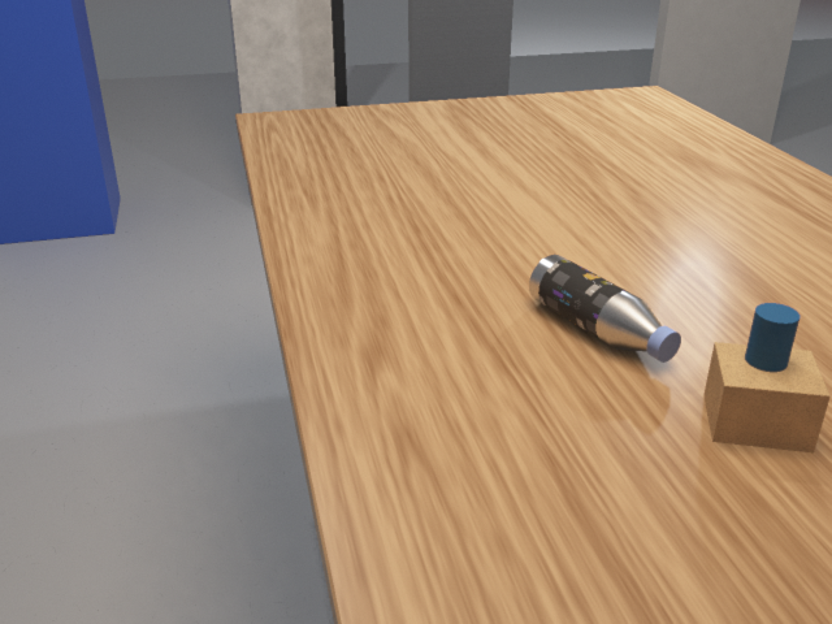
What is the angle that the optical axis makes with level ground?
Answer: 29 deg.
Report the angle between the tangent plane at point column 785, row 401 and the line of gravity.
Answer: 0 deg.
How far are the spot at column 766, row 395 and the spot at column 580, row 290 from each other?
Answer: 211 mm.
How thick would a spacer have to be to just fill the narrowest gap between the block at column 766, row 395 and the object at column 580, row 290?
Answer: 44 mm.
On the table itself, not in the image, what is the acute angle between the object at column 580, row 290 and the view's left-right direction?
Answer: 57 deg.
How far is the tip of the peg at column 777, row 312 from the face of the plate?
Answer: 44 mm.
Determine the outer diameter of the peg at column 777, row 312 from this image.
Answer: 33 mm.
